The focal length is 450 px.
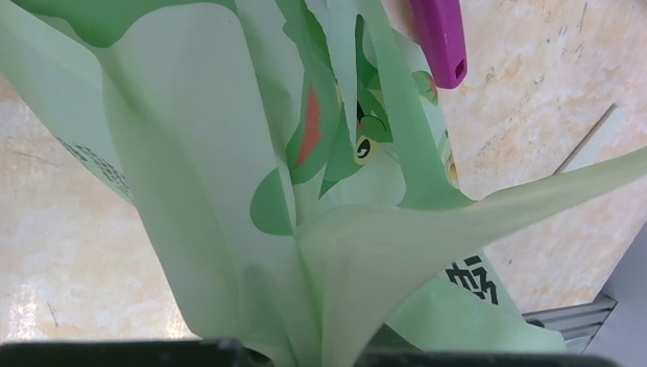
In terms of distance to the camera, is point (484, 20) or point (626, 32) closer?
point (484, 20)

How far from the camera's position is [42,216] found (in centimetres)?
23.8

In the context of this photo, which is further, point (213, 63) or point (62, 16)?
point (62, 16)

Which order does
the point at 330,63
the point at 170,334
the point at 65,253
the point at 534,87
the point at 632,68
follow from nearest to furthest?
the point at 330,63
the point at 65,253
the point at 170,334
the point at 534,87
the point at 632,68

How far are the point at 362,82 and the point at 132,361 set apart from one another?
0.170m

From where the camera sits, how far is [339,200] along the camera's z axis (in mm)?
165

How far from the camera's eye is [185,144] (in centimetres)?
12.6

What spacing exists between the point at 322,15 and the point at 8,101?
0.153m

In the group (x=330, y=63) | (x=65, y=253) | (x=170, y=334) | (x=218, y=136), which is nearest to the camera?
(x=218, y=136)

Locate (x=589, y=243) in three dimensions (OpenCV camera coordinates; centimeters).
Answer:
(34.7, 7.8, 59.5)

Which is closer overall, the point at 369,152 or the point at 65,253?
the point at 369,152

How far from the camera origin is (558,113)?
42.9cm

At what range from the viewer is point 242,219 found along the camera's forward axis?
0.116m

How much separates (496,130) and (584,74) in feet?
0.352

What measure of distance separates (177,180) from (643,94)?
21.04 inches

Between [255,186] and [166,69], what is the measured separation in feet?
0.157

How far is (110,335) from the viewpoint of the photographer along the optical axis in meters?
0.294

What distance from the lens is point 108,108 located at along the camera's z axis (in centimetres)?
13.9

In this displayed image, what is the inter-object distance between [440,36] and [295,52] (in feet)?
0.479

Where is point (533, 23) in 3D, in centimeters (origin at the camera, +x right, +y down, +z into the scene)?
(16.2, -12.3, 35.8)

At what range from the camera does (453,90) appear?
0.348 m

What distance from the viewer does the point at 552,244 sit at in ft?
1.786

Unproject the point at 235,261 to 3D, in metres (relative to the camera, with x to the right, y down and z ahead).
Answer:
(-0.022, 0.019, 0.109)
